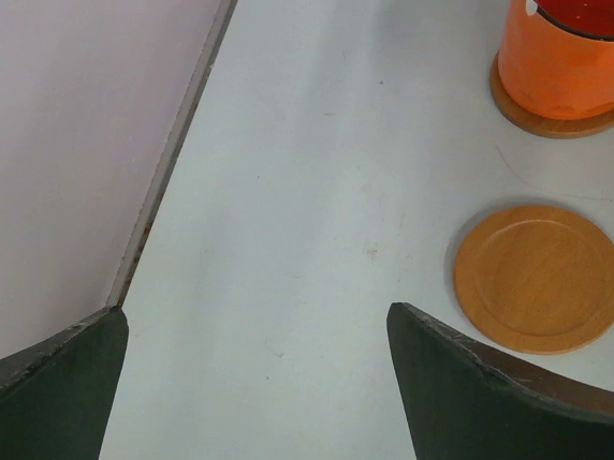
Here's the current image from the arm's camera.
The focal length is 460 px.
Lateral offset, tool tip to the tan coaster at (x=539, y=263)? Report lengths in millimeters. Digits only. Positive means right. 168
Determine if the end effector, advanced 40 millimetres along its pointing direction, would still be short of the tan coaster at (x=539, y=263). Answer yes or no. yes
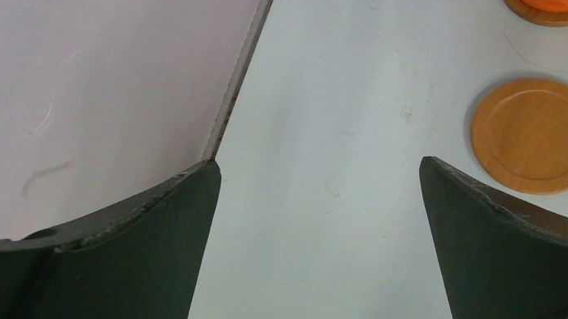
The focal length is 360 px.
Lateral offset, tool tip to the tan coaster at (x=538, y=133)? Report lengths in millimeters. Digits only. Count right as positive. 167
Determine if the end effector, advanced 34 millimetres along its pointing direction, would still be short of the tan coaster at (x=538, y=133). Answer yes or no. yes
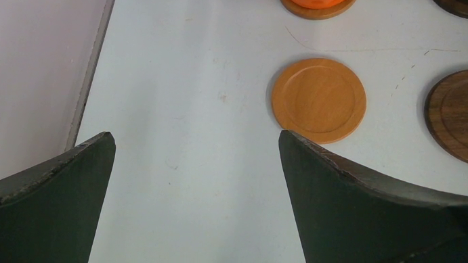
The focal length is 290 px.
Lateral offset, tool tip to the tan coaster at (x=319, y=94)? Report lengths in millimeters. Digits only. Use signs: + is right. 124
Determine if the end effector, advanced 200 millimetres along its pointing direction, would still be short of the tan coaster at (x=319, y=94). Answer yes or no. no
